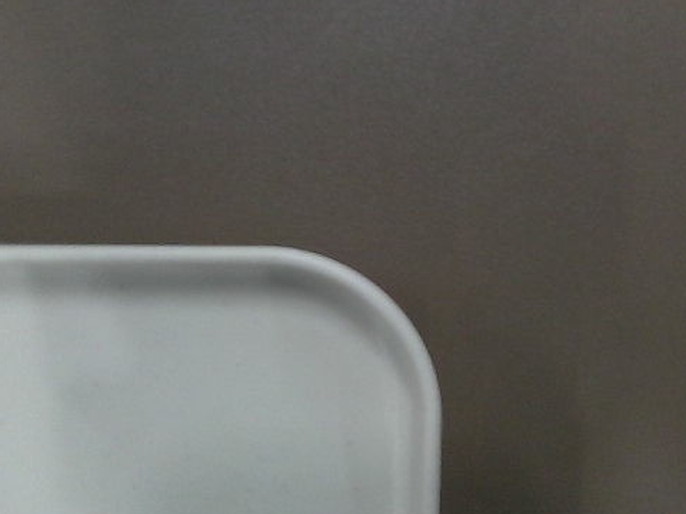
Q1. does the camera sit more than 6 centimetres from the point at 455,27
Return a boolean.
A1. True

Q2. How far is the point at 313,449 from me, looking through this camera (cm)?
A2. Around 16.2 centimetres

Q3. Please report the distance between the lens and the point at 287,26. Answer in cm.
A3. Around 15.4 centimetres

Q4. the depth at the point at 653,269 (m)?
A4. Around 0.157 metres

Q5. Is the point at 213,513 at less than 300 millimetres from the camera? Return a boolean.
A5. True

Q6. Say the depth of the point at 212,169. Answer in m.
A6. Around 0.159 metres

